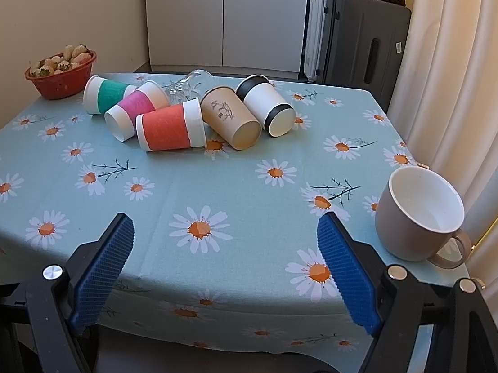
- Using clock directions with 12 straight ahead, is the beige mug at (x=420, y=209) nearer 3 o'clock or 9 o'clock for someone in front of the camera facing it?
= 9 o'clock
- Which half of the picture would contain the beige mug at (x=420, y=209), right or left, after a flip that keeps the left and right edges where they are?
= right
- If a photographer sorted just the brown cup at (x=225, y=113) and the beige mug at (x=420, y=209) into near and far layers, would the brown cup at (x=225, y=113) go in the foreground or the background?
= the background
